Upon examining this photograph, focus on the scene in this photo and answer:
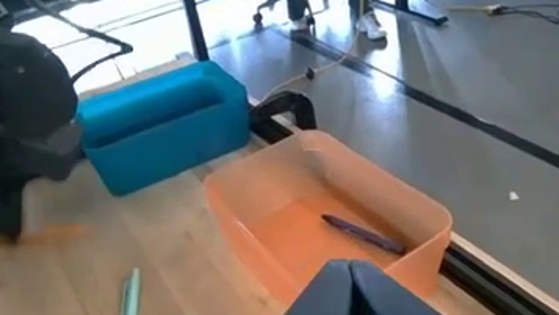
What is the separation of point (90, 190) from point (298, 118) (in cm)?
25.6

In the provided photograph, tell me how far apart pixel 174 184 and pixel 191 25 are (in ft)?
7.914

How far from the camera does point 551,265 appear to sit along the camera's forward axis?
57.46 inches

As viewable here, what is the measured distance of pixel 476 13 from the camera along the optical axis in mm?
3175

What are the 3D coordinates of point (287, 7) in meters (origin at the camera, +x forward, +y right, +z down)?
(3.286, 0.055, -0.947)

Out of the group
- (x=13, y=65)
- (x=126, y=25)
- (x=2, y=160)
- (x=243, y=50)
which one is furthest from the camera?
(x=126, y=25)

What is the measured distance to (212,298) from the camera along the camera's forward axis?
0.421 metres

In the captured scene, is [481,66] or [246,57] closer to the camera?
[481,66]

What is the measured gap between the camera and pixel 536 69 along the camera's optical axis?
8.113 ft

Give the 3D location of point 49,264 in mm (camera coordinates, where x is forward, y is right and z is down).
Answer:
(487, -218, 102)

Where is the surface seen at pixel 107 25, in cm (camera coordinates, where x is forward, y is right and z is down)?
(364.1, -118.6, -90.5)

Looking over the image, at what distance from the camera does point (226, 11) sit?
3646 mm

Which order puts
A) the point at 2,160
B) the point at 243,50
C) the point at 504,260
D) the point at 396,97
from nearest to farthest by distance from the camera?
the point at 2,160 < the point at 504,260 < the point at 396,97 < the point at 243,50

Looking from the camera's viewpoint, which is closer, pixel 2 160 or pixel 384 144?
pixel 2 160

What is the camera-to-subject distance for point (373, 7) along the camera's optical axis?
3500 mm

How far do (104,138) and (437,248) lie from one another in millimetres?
430

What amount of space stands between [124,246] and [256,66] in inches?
100.68

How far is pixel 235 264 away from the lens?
45.1cm

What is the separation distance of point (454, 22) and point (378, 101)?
1.055 m

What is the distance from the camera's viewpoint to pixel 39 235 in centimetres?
52.6

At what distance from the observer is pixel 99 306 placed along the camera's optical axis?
43.3 centimetres

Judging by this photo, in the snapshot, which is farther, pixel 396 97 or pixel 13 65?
pixel 396 97

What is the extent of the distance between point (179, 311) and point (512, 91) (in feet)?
7.514
